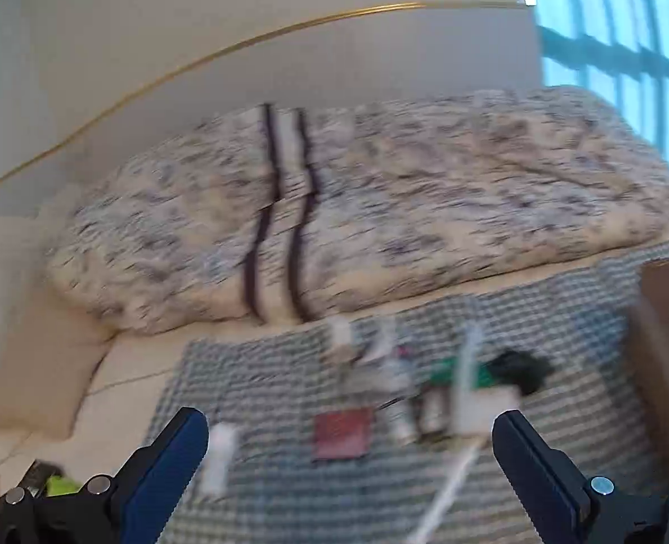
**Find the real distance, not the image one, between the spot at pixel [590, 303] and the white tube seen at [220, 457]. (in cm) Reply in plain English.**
Straight-line distance, the spot at pixel [590, 303] to the white tube seen at [220, 457]: 59 cm.

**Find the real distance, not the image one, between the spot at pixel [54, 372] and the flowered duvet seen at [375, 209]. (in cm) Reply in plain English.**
Straight-line distance, the spot at pixel [54, 372] to the flowered duvet seen at [375, 209]: 80 cm.

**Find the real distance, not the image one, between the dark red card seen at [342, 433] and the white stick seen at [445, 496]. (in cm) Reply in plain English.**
Straight-line distance, the dark red card seen at [342, 433] to the white stick seen at [445, 496]: 16 cm.

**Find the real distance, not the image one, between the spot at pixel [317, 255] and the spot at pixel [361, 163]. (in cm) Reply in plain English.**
Straight-line distance, the spot at pixel [317, 255] to the spot at pixel [361, 163]: 36 cm.

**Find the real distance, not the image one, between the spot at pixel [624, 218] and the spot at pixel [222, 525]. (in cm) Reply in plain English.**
Straight-line distance, the spot at pixel [624, 218] to the spot at pixel [222, 525]: 82 cm.

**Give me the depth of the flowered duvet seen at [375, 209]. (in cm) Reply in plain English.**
The flowered duvet seen at [375, 209] is at a depth of 74 cm.

